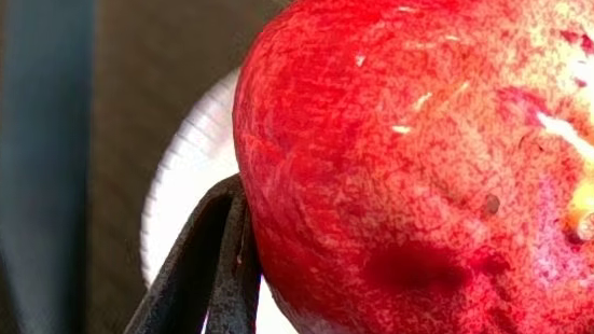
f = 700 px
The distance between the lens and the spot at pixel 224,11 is 23.8 cm.
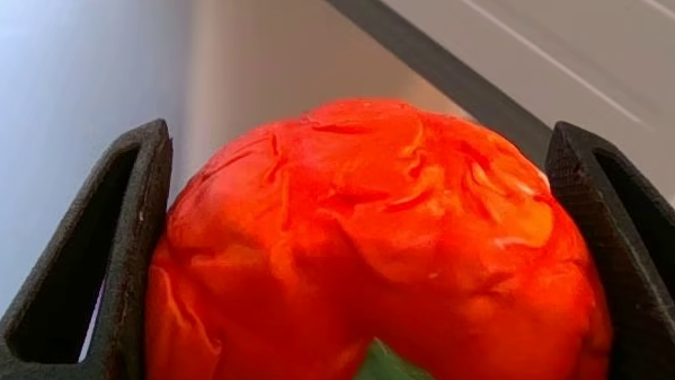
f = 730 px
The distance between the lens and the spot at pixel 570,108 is 38.4 cm.
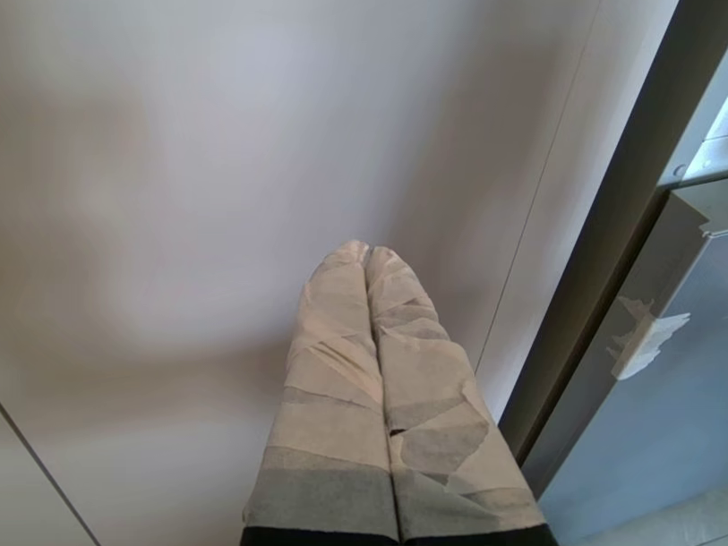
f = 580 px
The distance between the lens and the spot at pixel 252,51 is 33.6 cm.
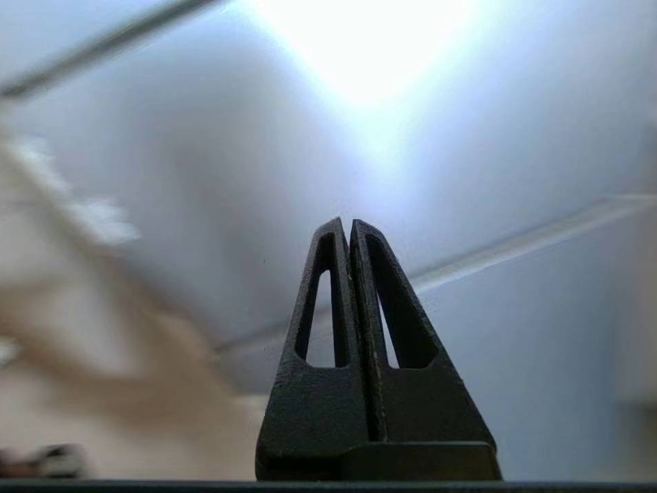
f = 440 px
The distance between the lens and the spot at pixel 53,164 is 48.8 cm.
